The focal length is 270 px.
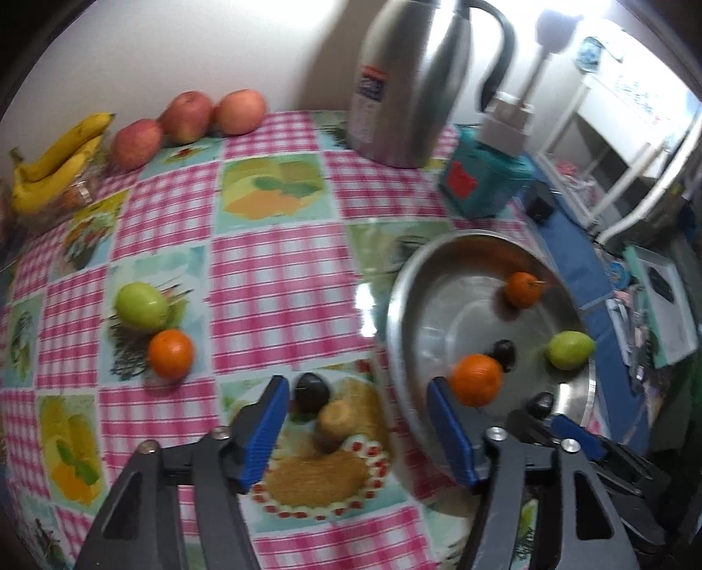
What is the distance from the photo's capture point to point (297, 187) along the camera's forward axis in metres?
0.254

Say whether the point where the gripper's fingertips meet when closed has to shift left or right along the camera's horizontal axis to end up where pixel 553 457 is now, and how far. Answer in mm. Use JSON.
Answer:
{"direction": "right", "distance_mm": 67}

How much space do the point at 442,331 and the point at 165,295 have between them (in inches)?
9.42

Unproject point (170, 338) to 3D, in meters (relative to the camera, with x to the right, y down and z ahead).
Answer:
(-0.126, 0.020, 0.151)

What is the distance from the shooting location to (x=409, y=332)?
20.2 centimetres

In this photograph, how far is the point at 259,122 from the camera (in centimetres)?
28.2

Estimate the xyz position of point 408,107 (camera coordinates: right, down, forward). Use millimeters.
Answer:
(57, -217, 227)

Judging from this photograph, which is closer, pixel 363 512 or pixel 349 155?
pixel 363 512

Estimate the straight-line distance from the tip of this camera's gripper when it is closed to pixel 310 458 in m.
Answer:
0.082

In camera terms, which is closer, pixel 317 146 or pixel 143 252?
pixel 143 252

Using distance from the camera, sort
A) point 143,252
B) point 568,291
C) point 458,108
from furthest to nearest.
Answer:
point 458,108, point 568,291, point 143,252

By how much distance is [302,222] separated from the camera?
23.9 centimetres

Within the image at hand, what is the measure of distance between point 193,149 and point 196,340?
0.271 meters

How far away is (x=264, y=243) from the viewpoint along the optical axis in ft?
0.733

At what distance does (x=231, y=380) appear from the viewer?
17.5 cm

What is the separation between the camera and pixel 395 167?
301 millimetres

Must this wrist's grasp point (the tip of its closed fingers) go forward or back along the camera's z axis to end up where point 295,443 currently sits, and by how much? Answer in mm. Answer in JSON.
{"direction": "forward", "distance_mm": 35}

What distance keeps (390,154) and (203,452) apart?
331 millimetres

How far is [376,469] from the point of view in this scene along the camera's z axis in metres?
0.167

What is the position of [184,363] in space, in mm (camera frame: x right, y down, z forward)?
(-116, 37, 154)

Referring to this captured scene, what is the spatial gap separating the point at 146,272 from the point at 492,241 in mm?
332

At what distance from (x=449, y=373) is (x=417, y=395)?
4.0 cm

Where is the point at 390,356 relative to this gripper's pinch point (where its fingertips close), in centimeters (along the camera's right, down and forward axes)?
(2.3, -0.4, 4.0)

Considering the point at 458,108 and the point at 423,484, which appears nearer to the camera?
the point at 423,484

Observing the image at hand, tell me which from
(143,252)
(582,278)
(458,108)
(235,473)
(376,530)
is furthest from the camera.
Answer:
(458,108)

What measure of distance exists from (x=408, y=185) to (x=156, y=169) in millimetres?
325

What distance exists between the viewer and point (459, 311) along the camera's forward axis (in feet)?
0.752
